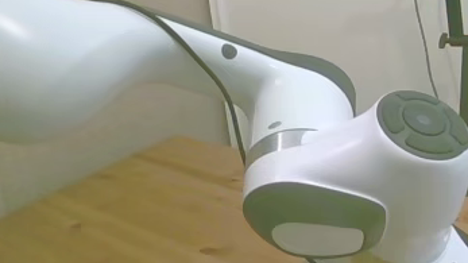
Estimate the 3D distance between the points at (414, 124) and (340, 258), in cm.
24.6
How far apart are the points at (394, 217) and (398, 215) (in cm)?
0.5
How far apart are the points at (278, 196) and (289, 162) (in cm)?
2.6
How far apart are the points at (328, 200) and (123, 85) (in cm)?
17.1
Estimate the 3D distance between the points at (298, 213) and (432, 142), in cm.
10.7
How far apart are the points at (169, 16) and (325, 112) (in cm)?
15.3
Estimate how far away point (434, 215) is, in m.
0.392
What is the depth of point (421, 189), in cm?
37.5
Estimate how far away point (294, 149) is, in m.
0.405
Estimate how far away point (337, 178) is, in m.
0.385
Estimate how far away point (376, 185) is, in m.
0.382
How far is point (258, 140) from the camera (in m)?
0.437
